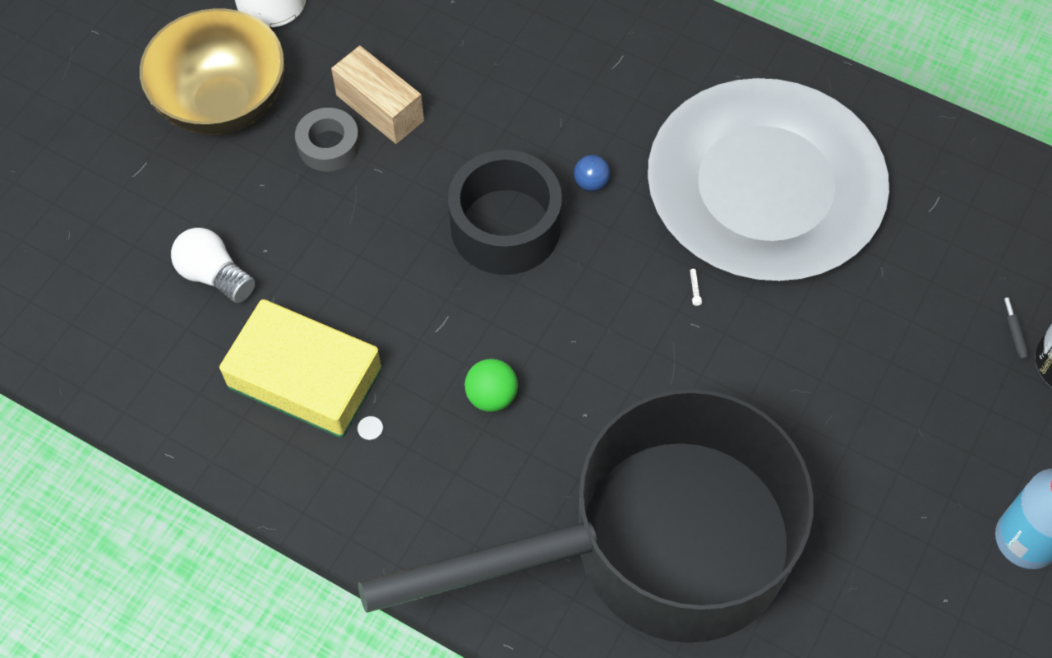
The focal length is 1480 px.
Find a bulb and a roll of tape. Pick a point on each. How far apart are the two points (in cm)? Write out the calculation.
Bulb: at (209, 263), depth ~ 122.9 cm
Roll of tape: at (320, 125), depth ~ 132.6 cm
Gap across the image ~ 15.1 cm
Depth gap = 132.6 - 122.9 = 9.7 cm
Total distance = sqrt(gap across the image**2 + depth gap**2) = sqrt(15.1**2 + 9.7**2) = 17.9 cm
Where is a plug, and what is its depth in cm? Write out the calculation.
Pixel: (1016, 331)
Edges: (1006, 297), (1024, 359)
Span in pixels = sqrt((1024 - 1006)**2 + (359 - 297)**2) = 65 px
Actual span ~ 5.7 cm
Distance from the camera = focal length * actual span / span in pixels = 1480 * 5.7 / 65 = 129.8 cm
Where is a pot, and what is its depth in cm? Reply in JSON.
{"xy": [663, 521], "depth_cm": 115.9}
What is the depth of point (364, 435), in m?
1.196
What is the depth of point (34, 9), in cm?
140.2
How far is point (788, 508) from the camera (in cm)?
113.8
